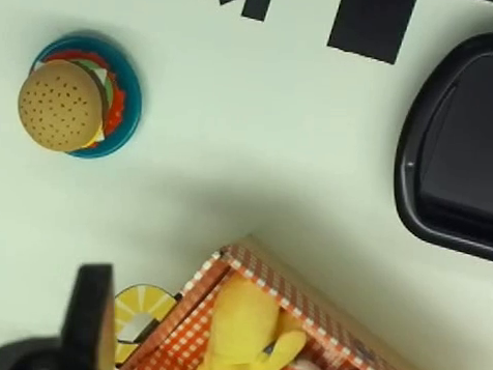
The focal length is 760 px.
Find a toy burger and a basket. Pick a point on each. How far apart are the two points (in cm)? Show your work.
Toy burger: at (79, 97), depth ~ 56.8 cm
Basket: at (355, 359), depth ~ 52.5 cm
Difference in the image plane ~ 27.0 cm
Depth difference = 56.8 - 52.5 = 4.3 cm
Straight-line distance = sqrt(difference in the image plane**2 + depth difference**2) = sqrt(27.0**2 + 4.3**2) = 27.3 cm
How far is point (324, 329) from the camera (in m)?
0.530
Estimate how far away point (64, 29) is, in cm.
61.3
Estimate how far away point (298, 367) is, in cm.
60.7
